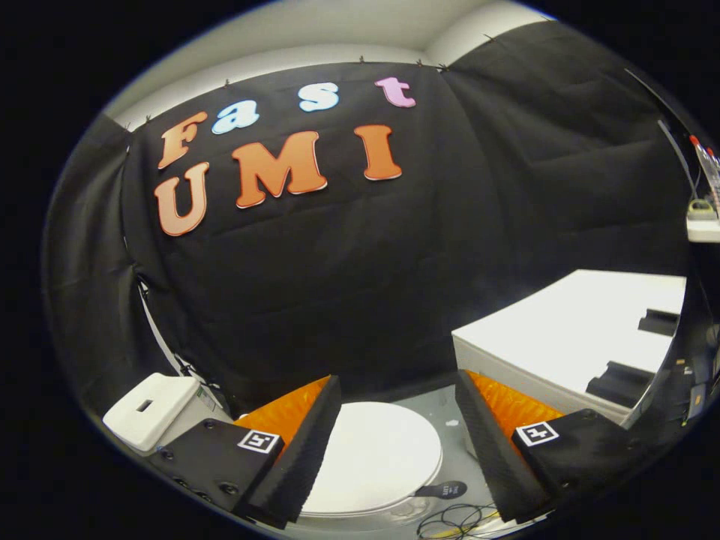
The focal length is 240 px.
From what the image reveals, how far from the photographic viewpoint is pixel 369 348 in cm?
124.6

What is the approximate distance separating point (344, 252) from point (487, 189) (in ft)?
2.747

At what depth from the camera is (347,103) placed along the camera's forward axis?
974 mm

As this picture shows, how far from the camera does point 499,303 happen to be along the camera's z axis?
3.994 ft

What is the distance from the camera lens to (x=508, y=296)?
1201 mm

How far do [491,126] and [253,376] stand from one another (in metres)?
2.064

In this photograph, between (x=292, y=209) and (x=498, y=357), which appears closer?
(x=498, y=357)

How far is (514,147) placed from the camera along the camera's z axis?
0.836 metres

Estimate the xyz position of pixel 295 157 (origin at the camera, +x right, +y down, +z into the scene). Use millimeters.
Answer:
(-323, -599, 984)

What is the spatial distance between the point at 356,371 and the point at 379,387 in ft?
0.731

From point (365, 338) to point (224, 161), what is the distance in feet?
4.180

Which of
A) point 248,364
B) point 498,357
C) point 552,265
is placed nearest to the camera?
point 498,357

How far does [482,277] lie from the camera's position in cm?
119.1

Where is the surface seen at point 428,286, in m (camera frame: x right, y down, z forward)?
(0.349, 0.099, 1.198)

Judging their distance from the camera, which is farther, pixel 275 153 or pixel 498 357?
pixel 275 153

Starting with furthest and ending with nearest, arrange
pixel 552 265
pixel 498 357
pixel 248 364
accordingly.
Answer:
pixel 248 364 > pixel 552 265 > pixel 498 357

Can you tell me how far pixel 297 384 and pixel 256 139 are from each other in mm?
1525

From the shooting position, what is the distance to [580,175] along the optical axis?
63.0cm

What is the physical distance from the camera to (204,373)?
1167 millimetres

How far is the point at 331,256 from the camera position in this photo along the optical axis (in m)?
1.101

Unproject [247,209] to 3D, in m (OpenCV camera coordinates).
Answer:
(-0.529, -0.315, 0.994)

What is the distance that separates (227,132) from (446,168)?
1.182 m

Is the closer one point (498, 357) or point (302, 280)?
point (498, 357)
